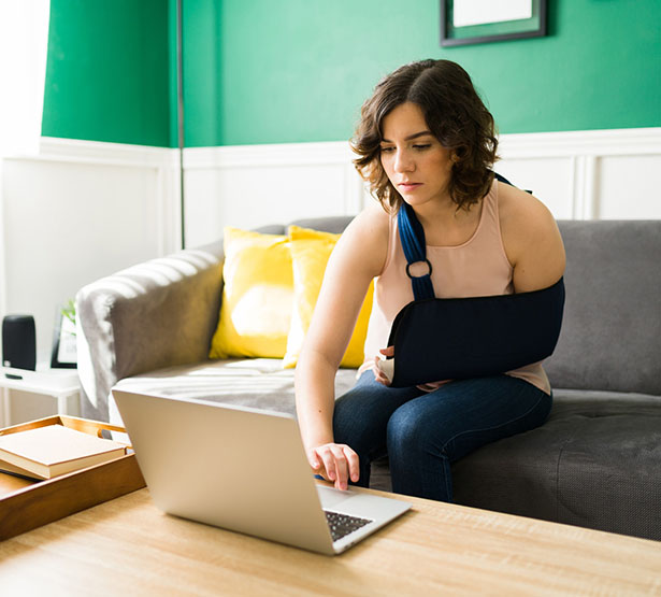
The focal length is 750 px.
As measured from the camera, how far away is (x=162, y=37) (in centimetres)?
314

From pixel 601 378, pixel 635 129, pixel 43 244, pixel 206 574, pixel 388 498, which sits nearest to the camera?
pixel 206 574

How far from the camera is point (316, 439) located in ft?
4.11

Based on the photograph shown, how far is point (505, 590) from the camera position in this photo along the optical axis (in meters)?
0.76

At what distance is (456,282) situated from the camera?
1.47m

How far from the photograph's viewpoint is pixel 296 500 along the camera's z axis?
0.85m

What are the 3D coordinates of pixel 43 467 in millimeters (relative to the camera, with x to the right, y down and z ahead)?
(-409, 241, 1067)

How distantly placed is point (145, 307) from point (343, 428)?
912mm

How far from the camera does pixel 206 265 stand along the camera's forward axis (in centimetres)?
235

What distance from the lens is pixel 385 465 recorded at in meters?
1.54

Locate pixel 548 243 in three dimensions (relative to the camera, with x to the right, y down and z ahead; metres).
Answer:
(0.43, -0.11, 1.47)

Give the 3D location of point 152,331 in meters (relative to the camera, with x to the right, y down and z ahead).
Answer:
(-0.50, 0.09, 2.12)

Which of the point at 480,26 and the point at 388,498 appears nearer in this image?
the point at 388,498

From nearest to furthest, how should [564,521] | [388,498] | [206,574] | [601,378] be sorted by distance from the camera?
[206,574]
[388,498]
[564,521]
[601,378]

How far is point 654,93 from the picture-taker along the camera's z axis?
88.8 inches

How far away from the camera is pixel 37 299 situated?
2.70 metres

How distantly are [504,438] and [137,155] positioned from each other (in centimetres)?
212

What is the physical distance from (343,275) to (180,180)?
1.85m

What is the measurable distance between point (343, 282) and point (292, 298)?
0.77m

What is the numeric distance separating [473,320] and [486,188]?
26cm

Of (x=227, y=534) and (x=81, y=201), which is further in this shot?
(x=81, y=201)

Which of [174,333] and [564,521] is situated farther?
[174,333]

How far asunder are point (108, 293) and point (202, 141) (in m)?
1.25
